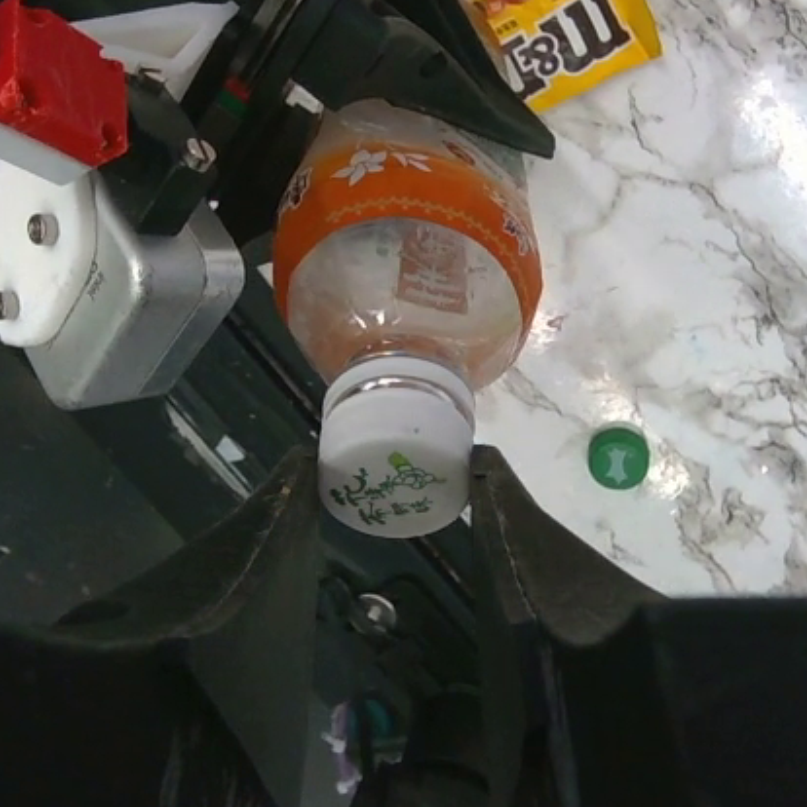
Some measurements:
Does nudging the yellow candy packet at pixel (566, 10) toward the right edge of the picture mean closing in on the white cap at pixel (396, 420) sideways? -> no
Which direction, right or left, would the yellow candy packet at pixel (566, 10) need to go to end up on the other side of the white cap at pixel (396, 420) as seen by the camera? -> left
